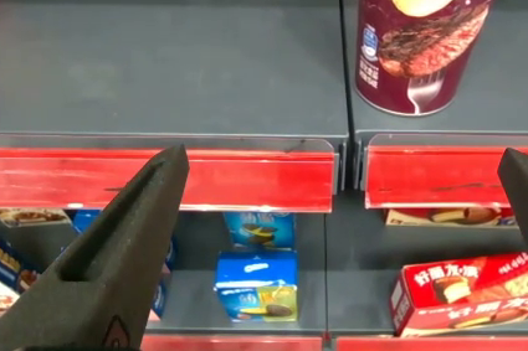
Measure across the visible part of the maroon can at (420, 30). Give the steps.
Real size: about 6.1 cm
Endpoints: (358, 28), (479, 33)
Apparent size = sqrt((479 - 358)^2 + (33 - 28)^2) = 121 px
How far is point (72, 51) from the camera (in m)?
0.285
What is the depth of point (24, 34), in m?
0.298
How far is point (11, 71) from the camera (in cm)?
27.2
